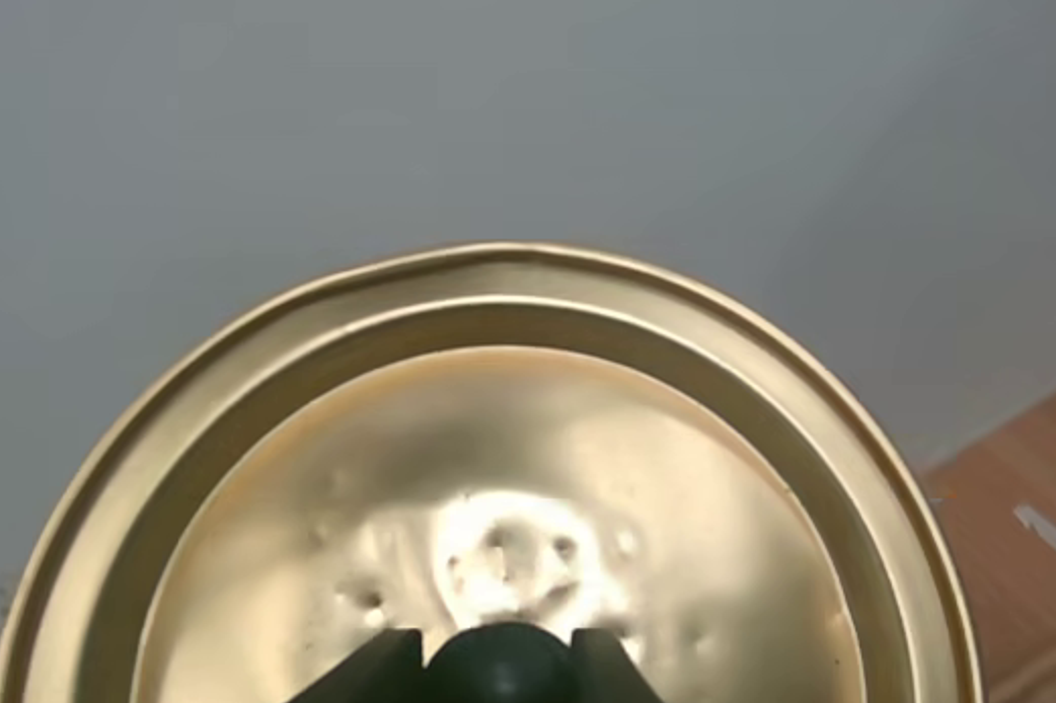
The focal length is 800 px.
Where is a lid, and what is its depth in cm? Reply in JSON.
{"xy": [556, 436], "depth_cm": 15.2}
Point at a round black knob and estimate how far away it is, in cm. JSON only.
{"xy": [497, 683], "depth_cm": 11.8}
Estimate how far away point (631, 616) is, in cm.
14.5
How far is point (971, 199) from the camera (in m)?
0.37
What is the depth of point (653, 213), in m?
0.31
